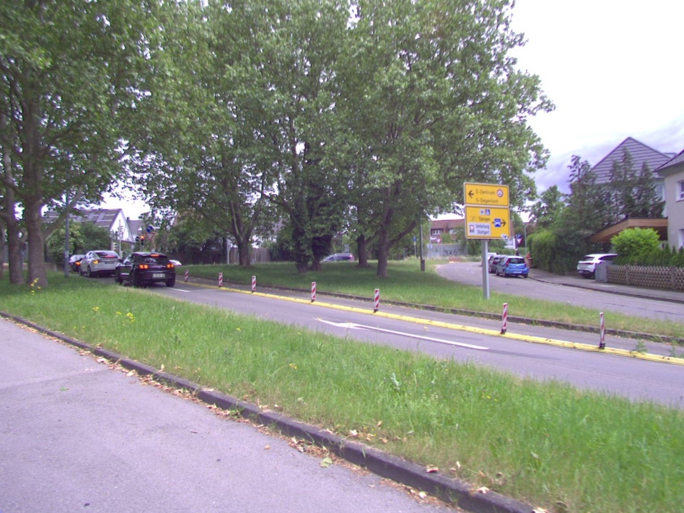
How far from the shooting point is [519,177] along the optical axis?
2353cm

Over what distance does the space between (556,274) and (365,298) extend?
2292cm

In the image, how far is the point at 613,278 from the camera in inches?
1074

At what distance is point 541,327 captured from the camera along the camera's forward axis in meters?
11.9

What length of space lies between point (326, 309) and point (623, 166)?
29.4 metres

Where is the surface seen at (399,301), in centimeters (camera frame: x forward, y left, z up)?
(1626, -197, -153)

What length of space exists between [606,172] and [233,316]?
37.6m

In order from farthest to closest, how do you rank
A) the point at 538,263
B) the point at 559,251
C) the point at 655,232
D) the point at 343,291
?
1. the point at 538,263
2. the point at 559,251
3. the point at 655,232
4. the point at 343,291

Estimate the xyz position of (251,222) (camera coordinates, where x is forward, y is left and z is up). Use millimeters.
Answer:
(36138, 7172, 2564)

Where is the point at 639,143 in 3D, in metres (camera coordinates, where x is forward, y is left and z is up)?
(38.39, -24.12, 8.94)

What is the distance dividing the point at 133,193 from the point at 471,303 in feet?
78.1

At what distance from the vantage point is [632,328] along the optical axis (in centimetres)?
1092

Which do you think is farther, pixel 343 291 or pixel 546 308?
pixel 343 291

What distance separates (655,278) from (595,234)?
994cm

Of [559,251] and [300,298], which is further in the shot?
[559,251]

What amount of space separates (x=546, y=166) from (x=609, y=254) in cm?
907

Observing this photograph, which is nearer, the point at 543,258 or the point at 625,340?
the point at 625,340

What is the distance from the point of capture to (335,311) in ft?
44.8

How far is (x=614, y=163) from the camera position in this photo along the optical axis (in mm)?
38446

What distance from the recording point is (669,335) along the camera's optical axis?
1032cm

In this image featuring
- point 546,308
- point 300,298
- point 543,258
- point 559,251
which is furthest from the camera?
point 543,258

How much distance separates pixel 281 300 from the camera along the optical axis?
1659cm

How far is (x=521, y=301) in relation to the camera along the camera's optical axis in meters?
15.4
